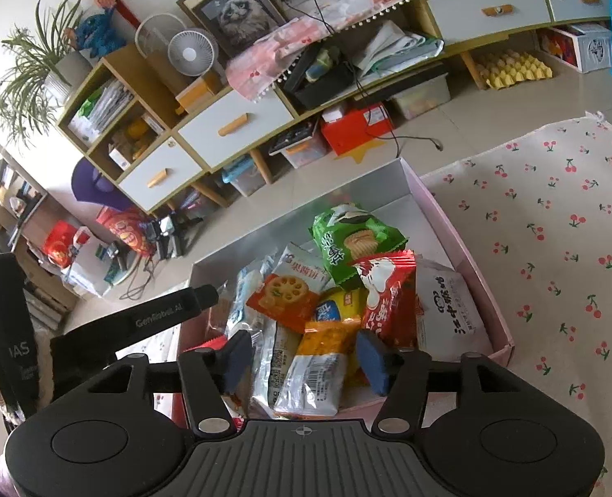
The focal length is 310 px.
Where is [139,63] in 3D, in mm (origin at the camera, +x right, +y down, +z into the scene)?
(-605, -685, 849)

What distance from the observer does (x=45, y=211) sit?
55.19 inches

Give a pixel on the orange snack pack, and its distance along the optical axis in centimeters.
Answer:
[320,365], 17.6 centimeters

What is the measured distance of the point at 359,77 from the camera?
823 millimetres

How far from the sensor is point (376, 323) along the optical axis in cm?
15.5

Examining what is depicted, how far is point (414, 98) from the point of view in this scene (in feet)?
2.91

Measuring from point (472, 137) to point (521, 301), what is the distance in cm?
74.5

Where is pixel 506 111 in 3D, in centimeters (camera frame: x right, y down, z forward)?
(61.6, -43.0, 72.8)

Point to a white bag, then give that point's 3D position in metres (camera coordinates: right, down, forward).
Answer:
(451,308), at (0.089, 0.035, 0.169)

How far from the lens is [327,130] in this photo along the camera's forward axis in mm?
958

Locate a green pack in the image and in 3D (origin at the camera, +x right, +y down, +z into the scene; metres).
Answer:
(353, 238), at (0.032, -0.007, 0.207)

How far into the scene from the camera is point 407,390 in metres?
0.07

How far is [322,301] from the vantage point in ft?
0.77

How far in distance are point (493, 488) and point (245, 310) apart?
0.23 m

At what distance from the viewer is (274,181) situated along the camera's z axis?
1.16 metres

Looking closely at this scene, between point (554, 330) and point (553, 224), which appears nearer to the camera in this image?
point (554, 330)

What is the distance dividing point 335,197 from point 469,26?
2.858 feet

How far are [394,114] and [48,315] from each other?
2.61 m

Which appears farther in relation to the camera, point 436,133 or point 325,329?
point 436,133

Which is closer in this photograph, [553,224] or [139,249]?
[553,224]

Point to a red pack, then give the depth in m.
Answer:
[390,291], 0.151 m
